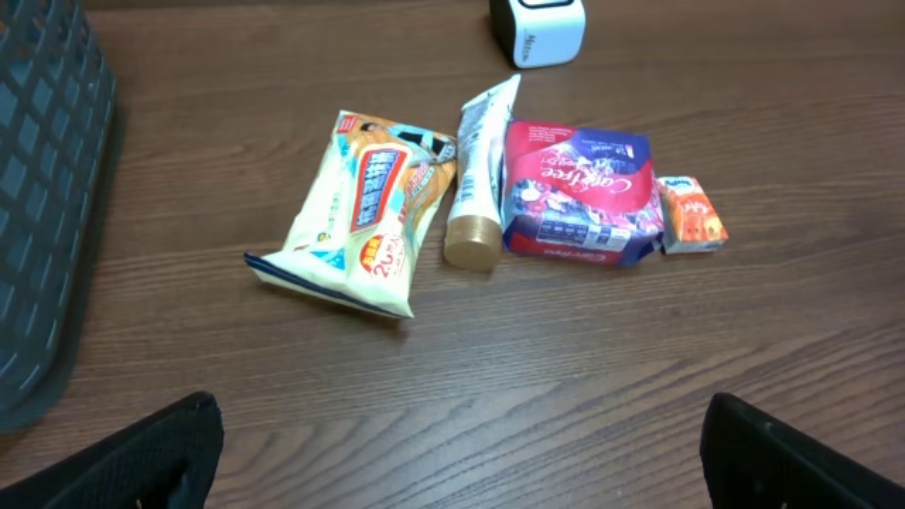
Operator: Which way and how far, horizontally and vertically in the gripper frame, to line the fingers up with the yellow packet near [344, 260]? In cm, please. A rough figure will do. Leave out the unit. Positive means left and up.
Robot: 8, -9
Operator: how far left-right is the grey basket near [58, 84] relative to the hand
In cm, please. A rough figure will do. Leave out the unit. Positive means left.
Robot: 29
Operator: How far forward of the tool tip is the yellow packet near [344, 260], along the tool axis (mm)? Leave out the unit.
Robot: 246
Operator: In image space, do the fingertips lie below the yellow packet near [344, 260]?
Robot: yes
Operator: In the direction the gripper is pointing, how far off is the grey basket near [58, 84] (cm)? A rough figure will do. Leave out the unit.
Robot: 28
